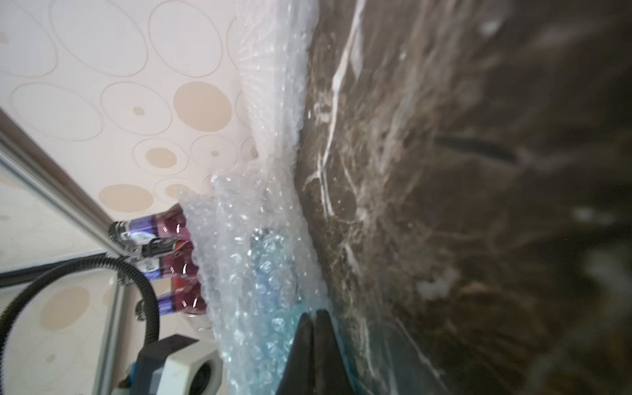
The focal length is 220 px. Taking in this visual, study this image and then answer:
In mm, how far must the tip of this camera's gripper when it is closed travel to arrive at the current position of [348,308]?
23

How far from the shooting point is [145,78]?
378mm

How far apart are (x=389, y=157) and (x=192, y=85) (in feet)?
1.510

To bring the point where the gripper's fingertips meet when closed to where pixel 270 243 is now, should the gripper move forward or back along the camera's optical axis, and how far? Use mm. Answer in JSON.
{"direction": "forward", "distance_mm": 36}

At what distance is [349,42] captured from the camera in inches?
3.00

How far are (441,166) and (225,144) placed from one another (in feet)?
1.779

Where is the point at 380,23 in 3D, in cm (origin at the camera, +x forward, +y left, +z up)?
(6.0, -1.8, 4.4)

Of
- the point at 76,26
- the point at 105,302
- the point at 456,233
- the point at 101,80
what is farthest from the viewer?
the point at 105,302

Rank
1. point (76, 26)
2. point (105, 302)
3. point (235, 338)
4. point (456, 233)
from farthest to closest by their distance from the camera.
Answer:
point (105, 302) > point (76, 26) > point (235, 338) > point (456, 233)

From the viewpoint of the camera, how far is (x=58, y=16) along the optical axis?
0.296 metres

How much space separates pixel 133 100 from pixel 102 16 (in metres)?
0.118

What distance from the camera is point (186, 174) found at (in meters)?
0.556

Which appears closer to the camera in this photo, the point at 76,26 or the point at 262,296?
the point at 262,296

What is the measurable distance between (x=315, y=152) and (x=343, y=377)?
3.71 inches

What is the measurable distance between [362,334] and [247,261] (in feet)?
0.226

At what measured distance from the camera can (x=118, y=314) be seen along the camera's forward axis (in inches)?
23.29

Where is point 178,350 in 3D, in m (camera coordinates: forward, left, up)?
(0.147, 0.091, -0.096)

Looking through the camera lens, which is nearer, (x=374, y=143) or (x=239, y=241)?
(x=374, y=143)

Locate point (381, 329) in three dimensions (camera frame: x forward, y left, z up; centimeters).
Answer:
(8.2, -2.5, -4.6)

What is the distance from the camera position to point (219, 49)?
378mm

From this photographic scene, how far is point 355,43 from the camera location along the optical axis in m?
0.073

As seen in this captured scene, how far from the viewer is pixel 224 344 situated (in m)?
0.111

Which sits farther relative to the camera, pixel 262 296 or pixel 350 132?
pixel 262 296

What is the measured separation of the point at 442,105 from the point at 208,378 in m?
0.193

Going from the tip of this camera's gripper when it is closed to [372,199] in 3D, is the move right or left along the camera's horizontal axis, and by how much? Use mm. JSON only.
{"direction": "right", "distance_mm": 19}

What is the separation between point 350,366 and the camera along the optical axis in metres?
0.120

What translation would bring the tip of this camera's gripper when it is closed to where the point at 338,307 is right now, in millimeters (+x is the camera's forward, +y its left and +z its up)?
(30, -13, -8)
